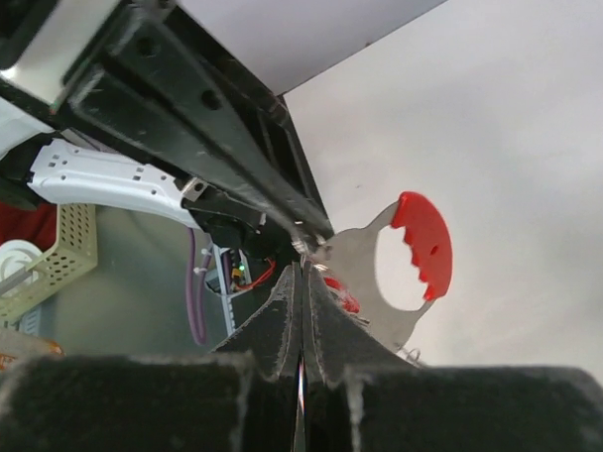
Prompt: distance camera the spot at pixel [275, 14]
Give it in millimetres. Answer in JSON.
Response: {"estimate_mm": 638}

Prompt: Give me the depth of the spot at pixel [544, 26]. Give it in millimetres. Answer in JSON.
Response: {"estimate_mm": 525}

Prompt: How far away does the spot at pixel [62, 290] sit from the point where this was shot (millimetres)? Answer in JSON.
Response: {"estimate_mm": 693}

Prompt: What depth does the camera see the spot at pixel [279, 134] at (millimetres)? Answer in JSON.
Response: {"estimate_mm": 239}

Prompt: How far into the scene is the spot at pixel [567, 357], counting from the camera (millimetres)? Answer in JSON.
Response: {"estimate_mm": 363}

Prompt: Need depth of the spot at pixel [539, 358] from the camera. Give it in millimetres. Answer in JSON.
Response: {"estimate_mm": 372}

